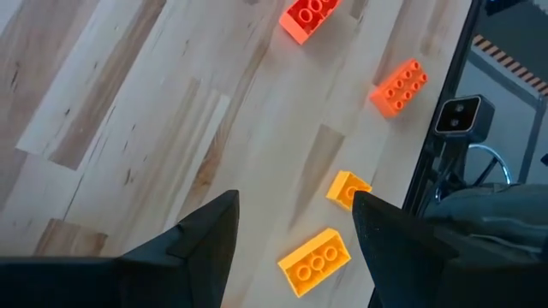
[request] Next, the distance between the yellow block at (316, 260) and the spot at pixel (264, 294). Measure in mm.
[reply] Around 63 mm, point to point.
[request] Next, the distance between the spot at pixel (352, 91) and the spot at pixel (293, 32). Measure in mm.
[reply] Around 90 mm, point to point.
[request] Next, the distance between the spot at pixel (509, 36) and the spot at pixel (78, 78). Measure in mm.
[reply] Around 2107 mm, point to point.
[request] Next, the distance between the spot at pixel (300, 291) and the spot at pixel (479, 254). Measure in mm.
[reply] Around 223 mm, point to point.
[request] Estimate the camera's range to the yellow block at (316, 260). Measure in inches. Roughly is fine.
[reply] That's 10 in.
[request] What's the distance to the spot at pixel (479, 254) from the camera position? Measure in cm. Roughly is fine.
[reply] The camera is 6 cm from the spot at pixel (479, 254).
